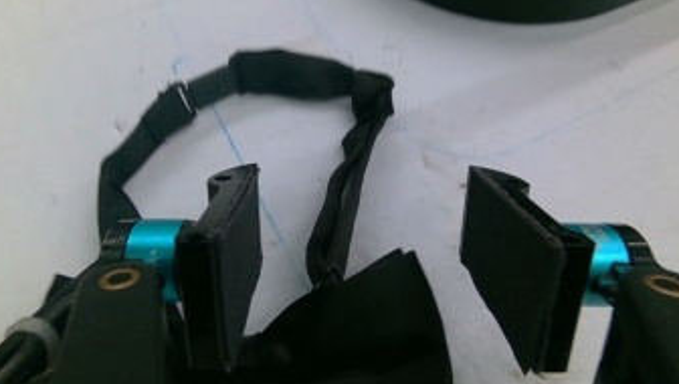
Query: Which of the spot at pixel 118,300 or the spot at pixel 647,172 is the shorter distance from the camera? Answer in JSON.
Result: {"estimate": "spot at pixel 118,300"}
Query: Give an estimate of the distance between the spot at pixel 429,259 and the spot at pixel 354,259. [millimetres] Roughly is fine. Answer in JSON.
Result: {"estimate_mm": 22}
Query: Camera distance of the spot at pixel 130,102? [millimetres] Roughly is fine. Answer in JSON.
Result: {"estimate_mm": 158}
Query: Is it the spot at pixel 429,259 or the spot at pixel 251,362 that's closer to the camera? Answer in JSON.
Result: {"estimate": "spot at pixel 251,362"}
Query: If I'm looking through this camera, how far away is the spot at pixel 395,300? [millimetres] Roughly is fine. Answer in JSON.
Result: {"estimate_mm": 109}
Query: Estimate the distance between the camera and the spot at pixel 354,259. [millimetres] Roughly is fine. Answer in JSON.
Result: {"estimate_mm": 131}
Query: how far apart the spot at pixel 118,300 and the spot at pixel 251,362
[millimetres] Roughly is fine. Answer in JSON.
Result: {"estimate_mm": 47}
